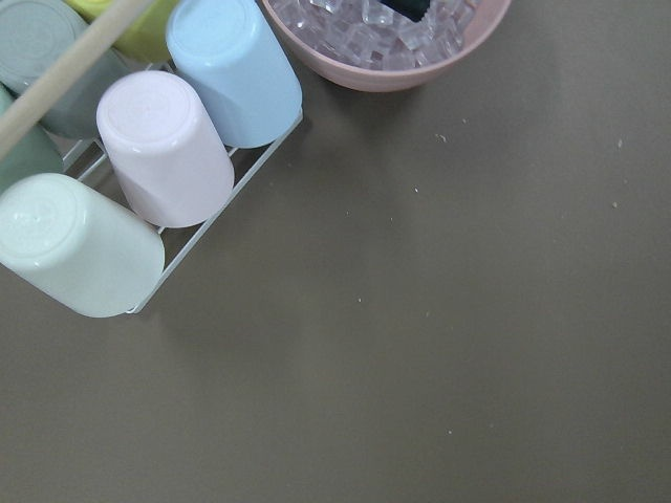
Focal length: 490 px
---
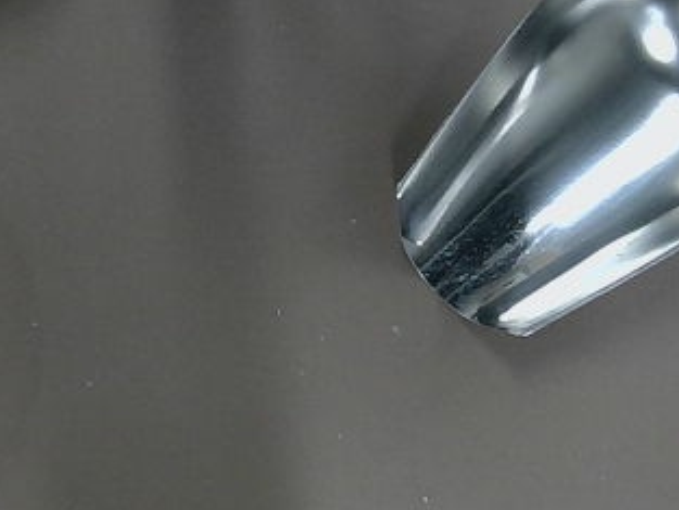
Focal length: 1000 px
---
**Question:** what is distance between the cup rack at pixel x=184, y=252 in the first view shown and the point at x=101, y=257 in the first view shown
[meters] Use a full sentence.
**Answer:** Going straight from the cup rack at pixel x=184, y=252 in the first view shown to the point at x=101, y=257 in the first view shown covers 0.142 metres.

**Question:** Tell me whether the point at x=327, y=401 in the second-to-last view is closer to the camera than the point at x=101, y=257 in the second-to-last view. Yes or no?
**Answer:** No.

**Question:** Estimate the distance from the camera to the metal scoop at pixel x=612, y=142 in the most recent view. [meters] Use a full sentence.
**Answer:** Seen from the camera, the metal scoop at pixel x=612, y=142 in the most recent view lies at a depth of 0.347 metres.

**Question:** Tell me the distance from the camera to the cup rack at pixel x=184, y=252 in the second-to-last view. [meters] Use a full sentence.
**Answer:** The depth of the cup rack at pixel x=184, y=252 in the second-to-last view is 0.414 metres.

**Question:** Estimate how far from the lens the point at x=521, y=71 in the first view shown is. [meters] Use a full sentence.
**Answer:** The range from the camera to the point at x=521, y=71 in the first view shown is 0.454 metres.

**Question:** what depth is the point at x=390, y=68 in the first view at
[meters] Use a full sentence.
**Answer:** Measured from the camera, the point at x=390, y=68 in the first view is 0.402 metres away.

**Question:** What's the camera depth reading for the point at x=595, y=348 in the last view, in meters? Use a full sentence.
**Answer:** The range from the camera to the point at x=595, y=348 in the last view is 0.366 metres.

